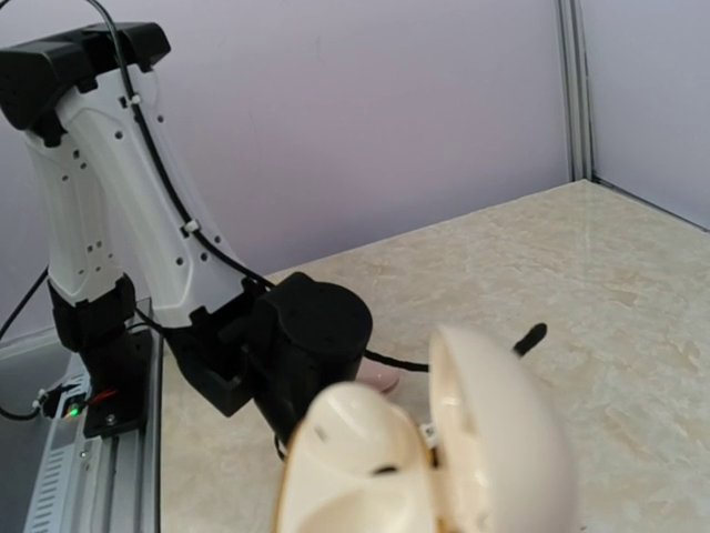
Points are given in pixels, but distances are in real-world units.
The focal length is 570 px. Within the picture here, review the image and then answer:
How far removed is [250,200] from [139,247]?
1.463 feet

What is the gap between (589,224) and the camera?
75.6 cm

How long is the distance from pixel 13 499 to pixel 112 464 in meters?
0.11

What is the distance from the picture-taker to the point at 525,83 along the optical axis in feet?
2.88

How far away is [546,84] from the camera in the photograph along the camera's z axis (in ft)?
2.92

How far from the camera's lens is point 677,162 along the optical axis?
737mm

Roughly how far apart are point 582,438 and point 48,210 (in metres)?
0.49

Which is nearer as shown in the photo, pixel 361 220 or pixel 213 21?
pixel 213 21

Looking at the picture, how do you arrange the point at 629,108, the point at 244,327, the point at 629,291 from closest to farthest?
the point at 244,327, the point at 629,291, the point at 629,108

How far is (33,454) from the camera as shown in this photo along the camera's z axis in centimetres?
53.8

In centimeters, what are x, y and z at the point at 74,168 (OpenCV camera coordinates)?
(-22.6, -8.1, 43.5)

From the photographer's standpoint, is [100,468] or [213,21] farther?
[213,21]

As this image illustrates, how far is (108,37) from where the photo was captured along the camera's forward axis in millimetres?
368

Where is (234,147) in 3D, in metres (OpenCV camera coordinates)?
(-0.162, -0.169, 0.785)

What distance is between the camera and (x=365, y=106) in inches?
32.17

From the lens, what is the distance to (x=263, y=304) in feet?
1.10

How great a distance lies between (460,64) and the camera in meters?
0.83

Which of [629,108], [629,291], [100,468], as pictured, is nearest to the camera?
[100,468]

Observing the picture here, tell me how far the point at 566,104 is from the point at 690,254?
0.38 metres

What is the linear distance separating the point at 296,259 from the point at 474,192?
313mm

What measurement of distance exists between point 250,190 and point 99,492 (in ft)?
1.55

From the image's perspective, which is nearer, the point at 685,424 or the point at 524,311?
the point at 685,424

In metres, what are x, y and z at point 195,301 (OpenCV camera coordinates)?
(-0.104, 0.023, 0.376)
